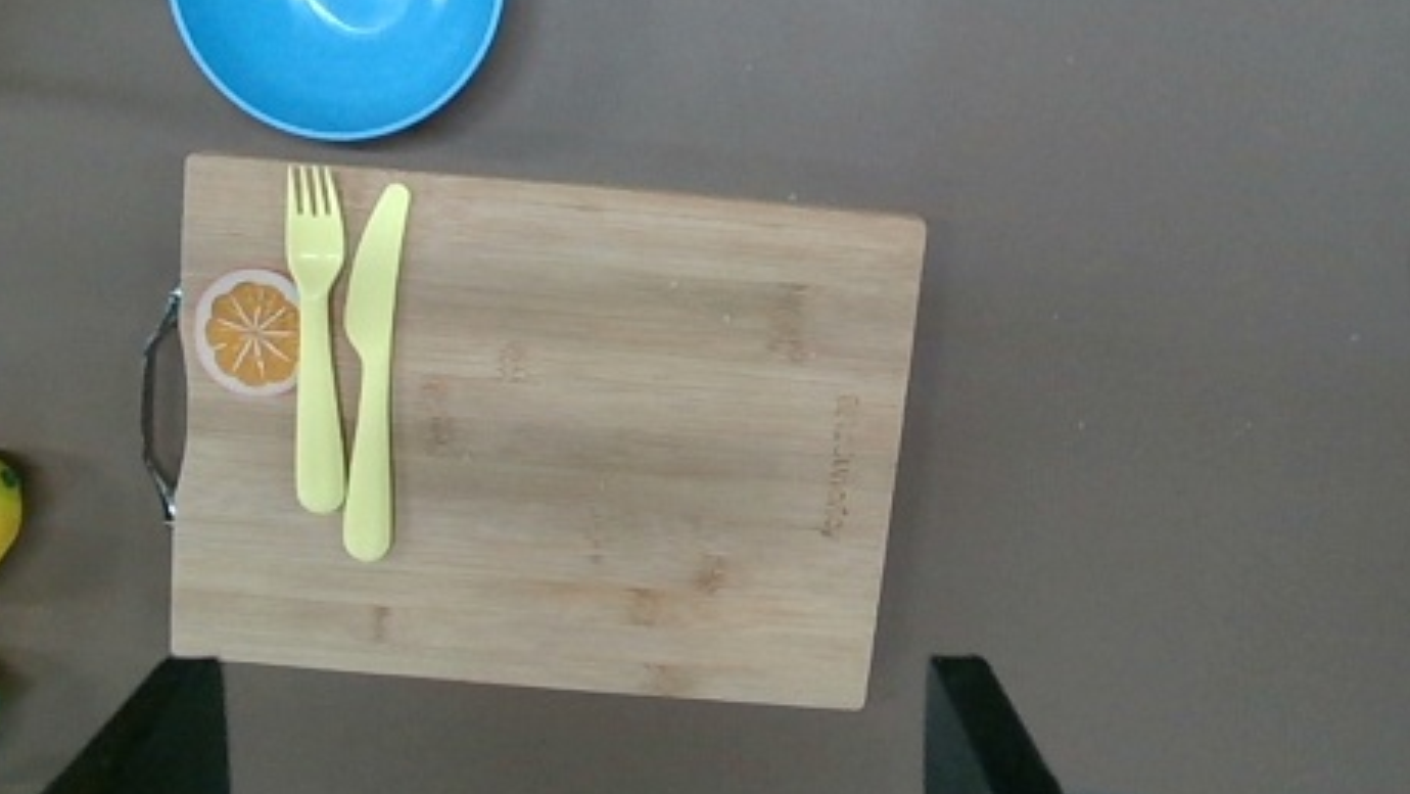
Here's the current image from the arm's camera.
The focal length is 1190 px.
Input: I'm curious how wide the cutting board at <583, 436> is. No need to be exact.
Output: ~13 inches.
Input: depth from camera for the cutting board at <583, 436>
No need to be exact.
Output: ~21 inches.
